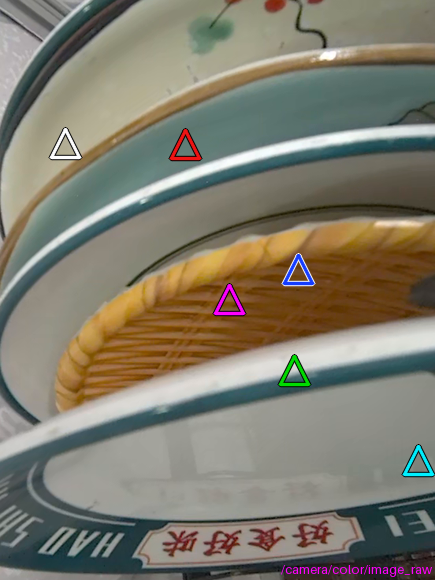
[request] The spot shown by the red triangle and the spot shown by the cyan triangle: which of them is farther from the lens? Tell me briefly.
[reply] The spot shown by the cyan triangle is further.
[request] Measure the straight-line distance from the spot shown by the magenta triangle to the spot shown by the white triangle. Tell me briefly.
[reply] Roughly 3.2 inches in a straight line.
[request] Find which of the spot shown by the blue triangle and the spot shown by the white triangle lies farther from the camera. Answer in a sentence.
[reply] That would be the spot shown by the white triangle.
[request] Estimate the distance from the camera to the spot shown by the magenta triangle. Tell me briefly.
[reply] Approximately 5.4 inches.
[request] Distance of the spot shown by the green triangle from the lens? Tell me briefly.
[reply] About 2.7 inches from the camera.
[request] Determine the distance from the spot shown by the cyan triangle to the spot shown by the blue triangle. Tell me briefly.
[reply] Close to 3.9 inches.
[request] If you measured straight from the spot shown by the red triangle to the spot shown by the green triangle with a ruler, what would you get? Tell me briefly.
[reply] That's roughly 2.7 inches.
